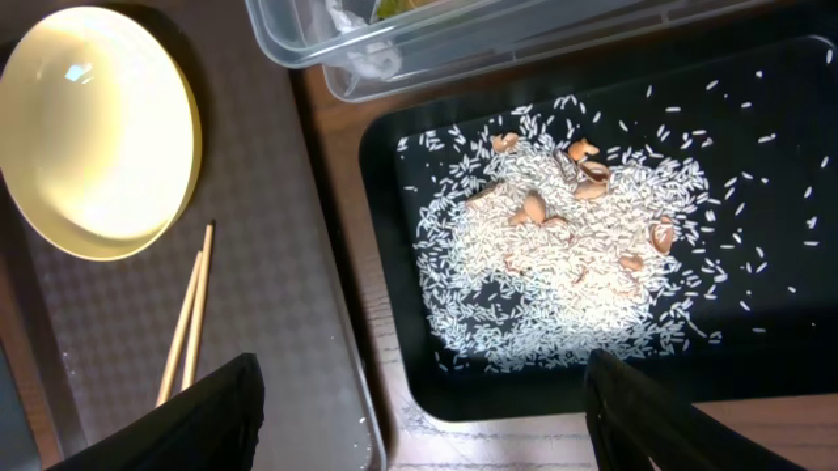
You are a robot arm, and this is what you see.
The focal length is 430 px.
- Please say distance from gripper finger tip until the yellow plate at pixel (100, 124). (in millimeters)
- About 364 millimetres
- How far apart sideways are the gripper tips and the black tray at pixel (773, 364), and in what direction, in millimeters?
- 198 millimetres to the right
- gripper pushed 56 millimetres where it points... still short of the black tray at pixel (773, 364)?
- Yes
